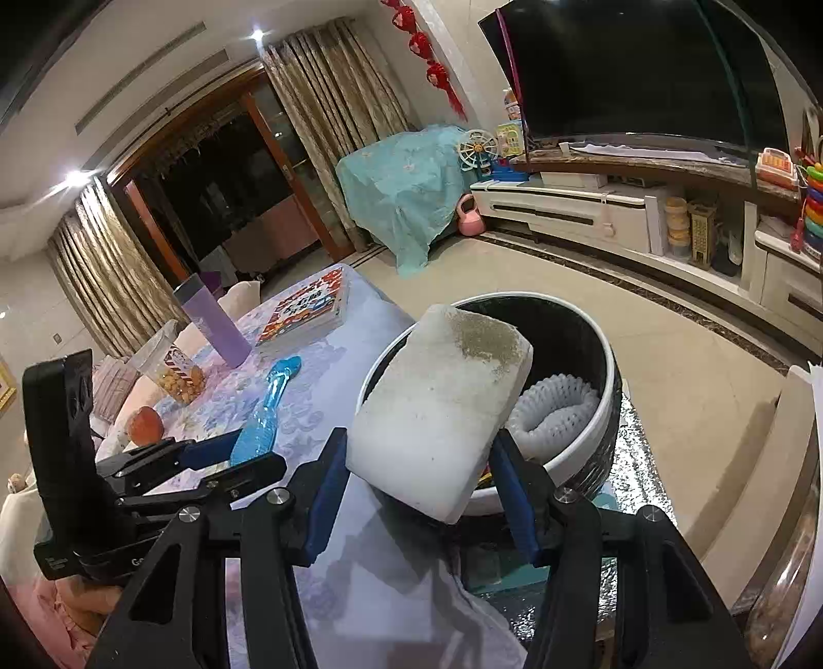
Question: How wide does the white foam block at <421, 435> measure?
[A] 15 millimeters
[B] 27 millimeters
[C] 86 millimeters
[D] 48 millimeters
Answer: D

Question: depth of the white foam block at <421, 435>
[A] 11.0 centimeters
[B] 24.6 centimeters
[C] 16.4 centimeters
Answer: A

